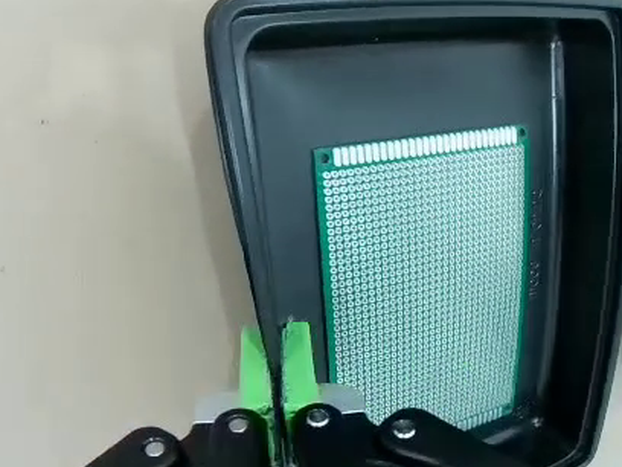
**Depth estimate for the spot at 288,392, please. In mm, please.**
The camera is 120 mm from the spot at 288,392.

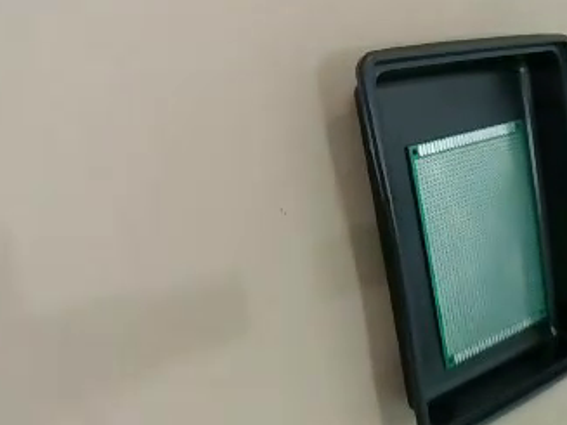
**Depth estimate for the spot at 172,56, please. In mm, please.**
The camera is 242 mm from the spot at 172,56.

